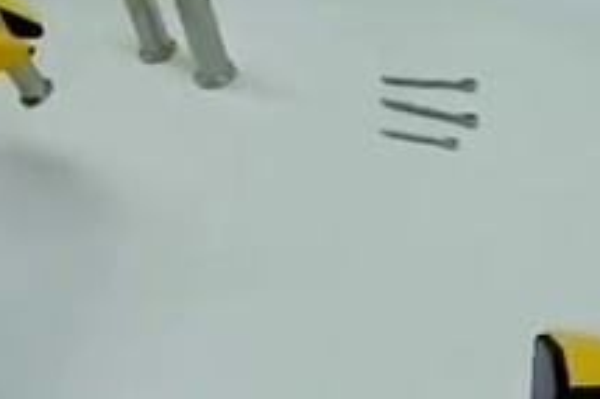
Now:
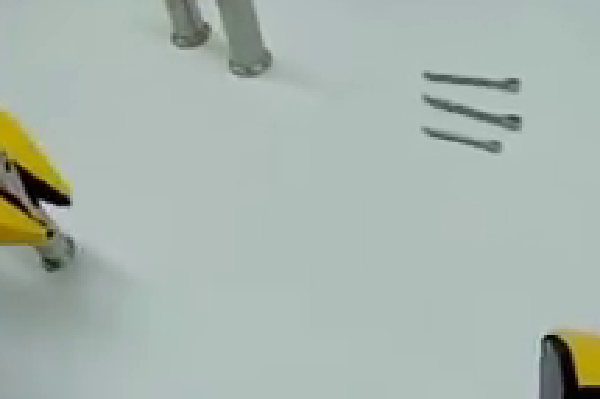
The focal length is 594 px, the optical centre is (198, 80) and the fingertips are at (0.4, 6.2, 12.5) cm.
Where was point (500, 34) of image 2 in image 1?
[460, 40]
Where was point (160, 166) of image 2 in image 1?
[132, 177]
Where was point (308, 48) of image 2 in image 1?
[271, 59]
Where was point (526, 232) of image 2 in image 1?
[486, 229]
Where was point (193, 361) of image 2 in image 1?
[171, 365]
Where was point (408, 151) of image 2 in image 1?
[370, 156]
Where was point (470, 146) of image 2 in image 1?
[426, 144]
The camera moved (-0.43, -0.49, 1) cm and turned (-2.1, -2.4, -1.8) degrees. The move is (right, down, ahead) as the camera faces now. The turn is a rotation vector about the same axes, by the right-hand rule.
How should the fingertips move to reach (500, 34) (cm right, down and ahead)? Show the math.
Match in image 1: (460, 40)
Lens distortion: too large to triangulate
Depth by eye ≈ 30.9 cm
Right of the camera ≈ 17.3 cm
Down from the camera ≈ -2.6 cm
From the fingertips = (right, down, depth) - fingertips = (17.3, -2.6, 30.9) - (0.4, 6.2, 12.5) = (16.9, -8.8, 18.4) cm
Between the fingers? no
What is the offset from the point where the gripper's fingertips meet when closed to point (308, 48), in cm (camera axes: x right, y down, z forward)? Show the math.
Match in image 1: (271, 59)
Lens distortion: small
With the camera's turn undone = (271, 59) rotated by (2.1, 2.4, 1.8) degrees = (298, 40)
Disparity in x = 298 - 308 = -10 px
Pixels from centre = 298 - 198 = 100 px
Depth = (focal length * move right - pixels from centre * move ahead) / disparity = (594 * (-0.43) - 100 * 1) / (-10) = (-255.42 - 100) / (-10) = -355.42 / (-10) = 35.5 cm
Right of the camera = (x - centre x) * depth / focal length = (308 - 198) * 35.5 / 594 = 6.6 cm
Down from the camera = (y - centre y) * depth / focal length = (48 - 80) * 35.5 / 594 = -1.9 cm
From the fingertips = (right, down, depth) - fingertips = (6.6, -1.9, 35.5) - (0.4, 6.2, 12.5) = (6.2, -8.1, 23.0) cm
Between the fingers? no
